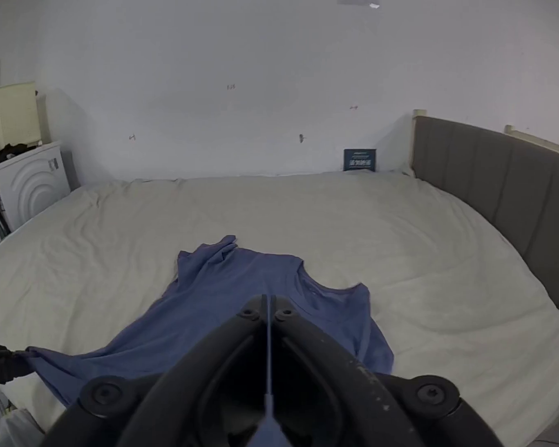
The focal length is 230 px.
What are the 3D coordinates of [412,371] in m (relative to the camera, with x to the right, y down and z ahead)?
(0.205, 0.236, 0.280)

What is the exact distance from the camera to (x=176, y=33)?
838mm

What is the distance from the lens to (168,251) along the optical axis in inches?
22.62

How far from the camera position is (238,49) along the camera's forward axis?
893 millimetres

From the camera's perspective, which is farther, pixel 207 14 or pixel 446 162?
pixel 207 14

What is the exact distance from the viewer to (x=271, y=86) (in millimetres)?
984

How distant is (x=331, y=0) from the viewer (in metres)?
0.75

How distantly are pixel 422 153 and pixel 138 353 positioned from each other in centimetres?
121.2

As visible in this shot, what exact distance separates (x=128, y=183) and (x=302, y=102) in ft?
3.38

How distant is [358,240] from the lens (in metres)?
0.59

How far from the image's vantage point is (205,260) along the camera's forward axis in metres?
0.53

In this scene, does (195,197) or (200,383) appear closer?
(200,383)

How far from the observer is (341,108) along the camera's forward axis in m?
1.02

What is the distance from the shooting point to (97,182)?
1191 millimetres

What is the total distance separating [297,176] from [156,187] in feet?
2.29

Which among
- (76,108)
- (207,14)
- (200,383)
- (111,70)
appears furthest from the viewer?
(76,108)

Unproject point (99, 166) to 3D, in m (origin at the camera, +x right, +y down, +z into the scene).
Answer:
(-1.204, -0.348, 1.206)

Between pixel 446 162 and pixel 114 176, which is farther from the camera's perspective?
pixel 114 176

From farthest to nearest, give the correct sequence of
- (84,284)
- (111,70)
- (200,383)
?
(111,70) → (84,284) → (200,383)

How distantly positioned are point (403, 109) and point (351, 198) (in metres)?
0.66

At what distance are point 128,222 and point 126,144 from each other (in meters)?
0.73

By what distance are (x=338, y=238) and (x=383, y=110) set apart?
822 millimetres

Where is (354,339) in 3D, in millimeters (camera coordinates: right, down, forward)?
(122, 193, 342)
